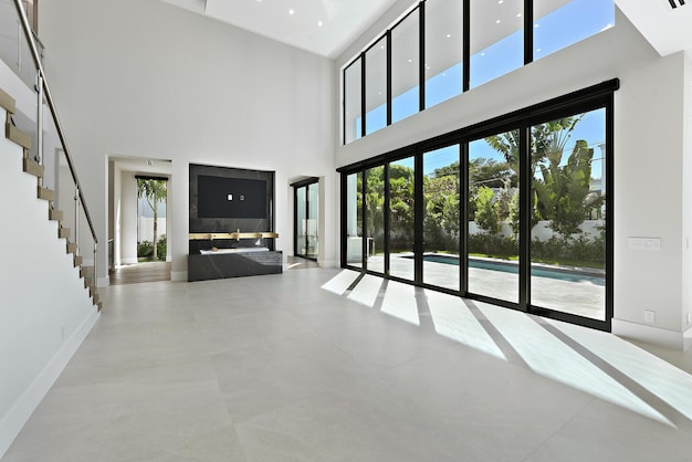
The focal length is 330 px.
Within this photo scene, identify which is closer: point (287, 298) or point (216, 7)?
point (287, 298)

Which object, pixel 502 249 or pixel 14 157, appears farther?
pixel 502 249

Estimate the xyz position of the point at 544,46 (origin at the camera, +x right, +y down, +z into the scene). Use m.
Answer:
(2.61, -2.42, 4.40)

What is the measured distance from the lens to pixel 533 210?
4.45m

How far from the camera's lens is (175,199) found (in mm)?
7233

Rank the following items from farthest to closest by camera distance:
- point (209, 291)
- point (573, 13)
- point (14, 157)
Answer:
1. point (209, 291)
2. point (573, 13)
3. point (14, 157)

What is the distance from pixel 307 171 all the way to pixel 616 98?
6.63 m

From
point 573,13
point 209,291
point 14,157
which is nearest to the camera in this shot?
point 14,157

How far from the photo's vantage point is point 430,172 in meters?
6.14

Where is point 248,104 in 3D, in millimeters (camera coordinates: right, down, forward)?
(-2381, -3079, 8095)

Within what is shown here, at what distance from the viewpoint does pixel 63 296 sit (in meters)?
2.95

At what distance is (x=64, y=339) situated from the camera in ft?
9.39

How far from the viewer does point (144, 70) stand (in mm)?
6959

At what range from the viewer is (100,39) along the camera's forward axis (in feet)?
21.5

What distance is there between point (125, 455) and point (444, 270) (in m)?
5.08

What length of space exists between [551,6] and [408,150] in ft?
9.73

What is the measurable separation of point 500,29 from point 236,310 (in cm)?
566

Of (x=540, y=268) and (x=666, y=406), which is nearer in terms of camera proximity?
(x=666, y=406)

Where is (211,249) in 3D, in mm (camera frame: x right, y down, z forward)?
(-3113, 425, 7685)

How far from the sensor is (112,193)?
345 inches

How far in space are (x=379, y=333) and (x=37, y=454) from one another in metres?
2.77

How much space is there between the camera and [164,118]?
7.13m

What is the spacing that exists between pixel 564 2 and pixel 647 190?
2.64m
